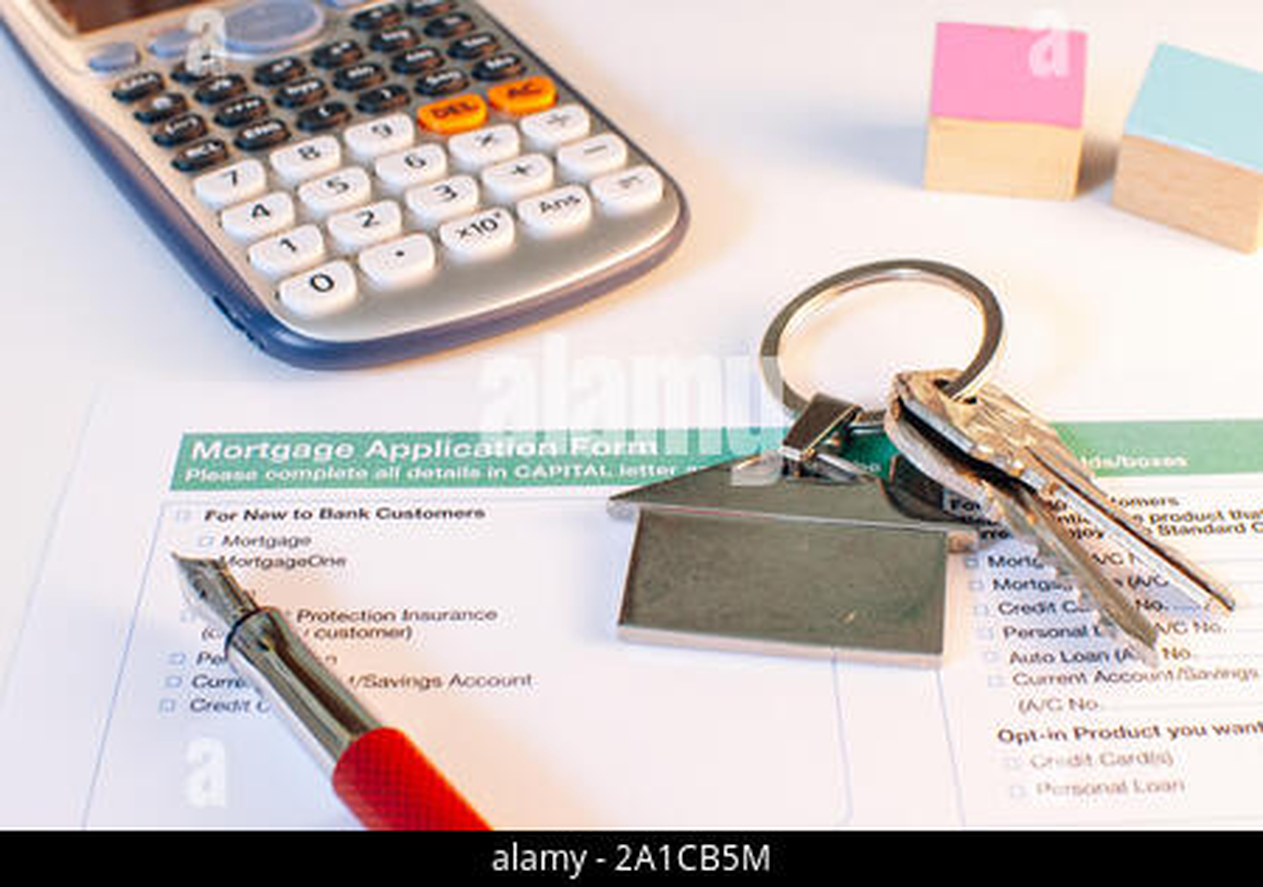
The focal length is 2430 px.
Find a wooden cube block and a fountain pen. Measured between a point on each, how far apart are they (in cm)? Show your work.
Wooden cube block: at (1006, 110), depth: about 42.0 cm
Fountain pen: at (326, 711), depth: about 33.0 cm
Gap across the image: about 14.2 cm
Depth gap = 42.0 - 33.0 = 9.0 cm
Total distance = sqrt(gap across the image^2 + depth gap^2) = sqrt(14.2^2 + 9.0^2) = 16.8 cm
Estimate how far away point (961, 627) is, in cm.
35.3
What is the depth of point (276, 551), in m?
0.366
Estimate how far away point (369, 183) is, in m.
0.411
